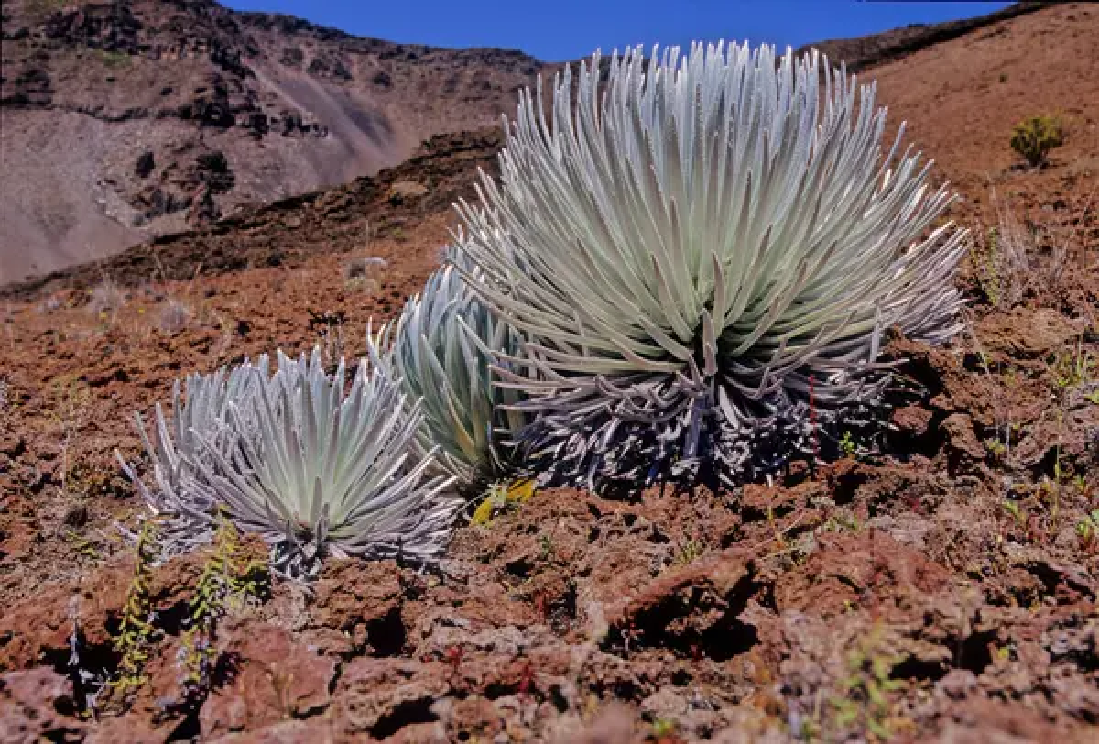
Operator: In this image, is the rosette of leaves at (x=706, y=261) narrower than 1 m?
Robot: Yes
Operator: How far away from the viewer does the rosette of leaves at (x=706, y=261) sit? Roughly is fine. Reply in plain English.
Robot: The camera is 1.4 m from the rosette of leaves at (x=706, y=261).
